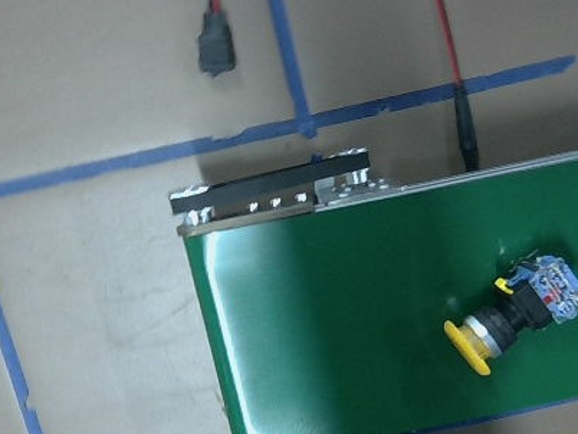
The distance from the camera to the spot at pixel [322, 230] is 38.7 centimetres.
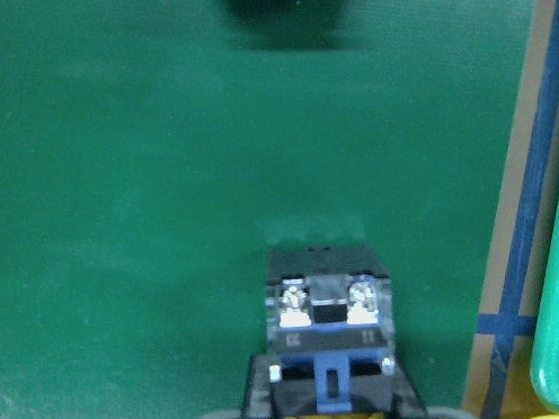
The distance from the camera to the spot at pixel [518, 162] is 22.0 centimetres.
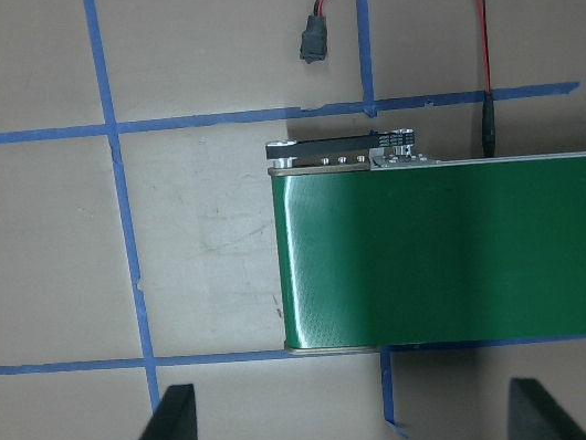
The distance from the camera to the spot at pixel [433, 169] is 39.6 centimetres.
